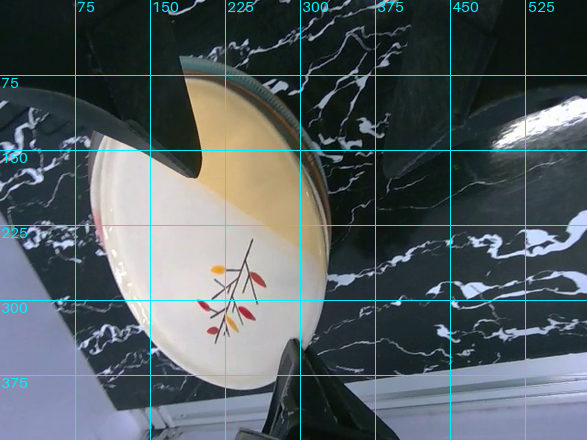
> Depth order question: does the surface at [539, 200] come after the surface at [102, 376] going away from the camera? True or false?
False.
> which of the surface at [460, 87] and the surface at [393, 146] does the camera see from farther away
The surface at [393, 146].
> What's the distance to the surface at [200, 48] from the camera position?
307 millimeters.
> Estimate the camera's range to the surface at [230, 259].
239 millimeters.
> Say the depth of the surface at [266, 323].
225 millimeters.
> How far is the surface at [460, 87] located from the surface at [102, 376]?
578 millimeters.
